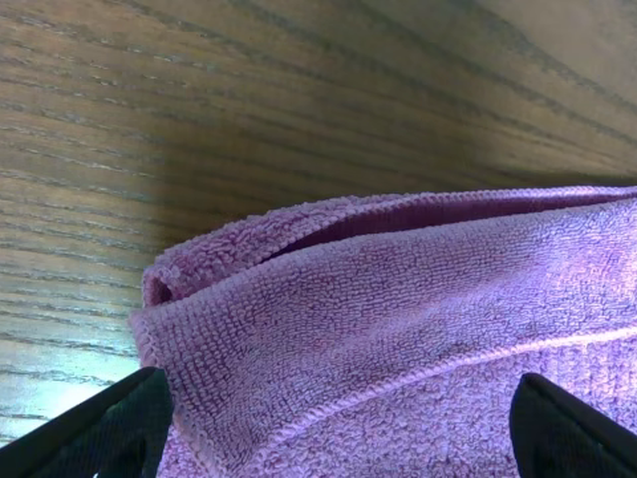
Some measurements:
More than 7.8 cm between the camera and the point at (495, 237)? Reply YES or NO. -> YES
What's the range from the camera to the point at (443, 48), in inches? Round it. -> It's about 6 in away.
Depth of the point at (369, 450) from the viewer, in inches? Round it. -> Around 6 in.
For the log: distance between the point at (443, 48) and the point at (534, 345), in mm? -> About 110 mm, straight-line.
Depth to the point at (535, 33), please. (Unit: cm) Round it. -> That's 16 cm.
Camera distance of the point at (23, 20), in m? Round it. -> Maybe 0.12 m.
